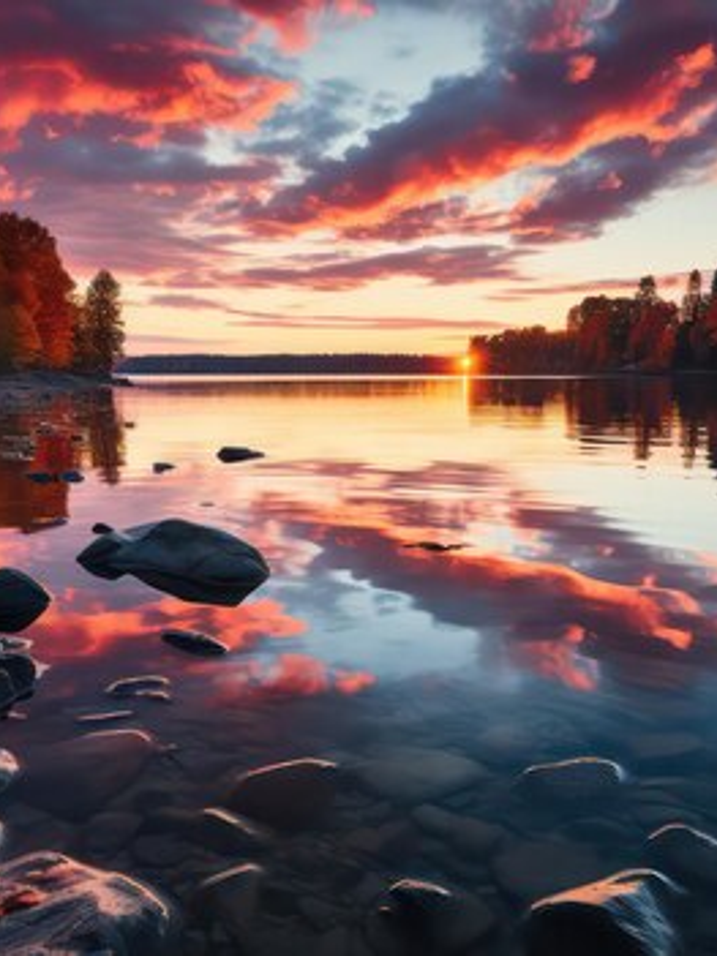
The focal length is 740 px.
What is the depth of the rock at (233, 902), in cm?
255.5
